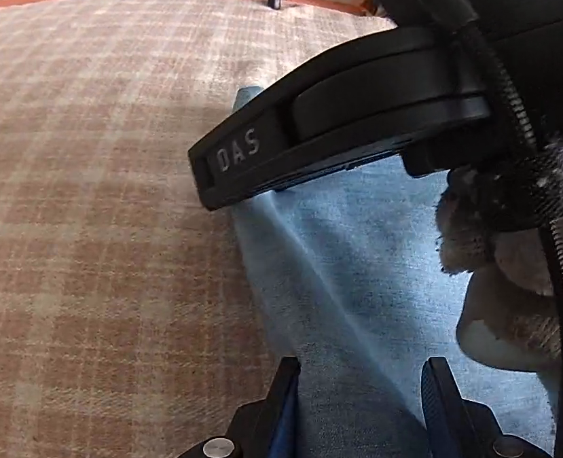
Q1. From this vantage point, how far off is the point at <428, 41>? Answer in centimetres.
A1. Approximately 6.7 centimetres.

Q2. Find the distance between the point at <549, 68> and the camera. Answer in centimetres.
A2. Approximately 5.8 centimetres.

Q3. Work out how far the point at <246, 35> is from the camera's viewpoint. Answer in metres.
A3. Approximately 0.390 metres.

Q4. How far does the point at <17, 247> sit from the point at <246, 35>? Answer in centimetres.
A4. Approximately 30.0 centimetres.

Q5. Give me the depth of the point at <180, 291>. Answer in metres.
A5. Approximately 0.186 metres.

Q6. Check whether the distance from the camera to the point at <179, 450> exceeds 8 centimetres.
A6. Yes.

